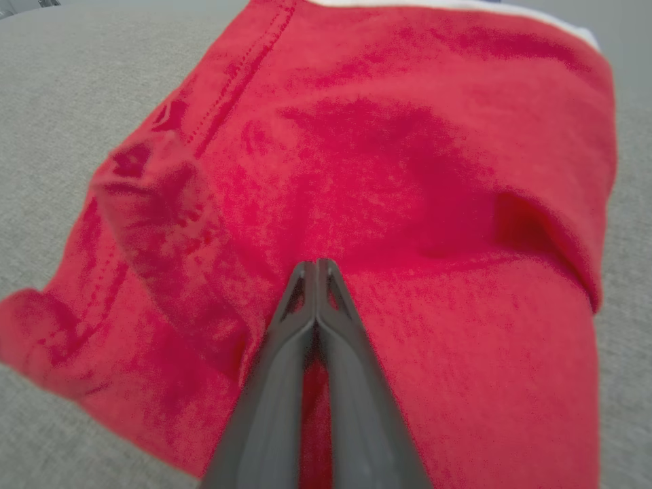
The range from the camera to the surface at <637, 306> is 117 mm.
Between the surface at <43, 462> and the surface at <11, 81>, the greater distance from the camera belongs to the surface at <11, 81>.
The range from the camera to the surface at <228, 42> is 132 mm.
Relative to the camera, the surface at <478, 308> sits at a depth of 104 mm.
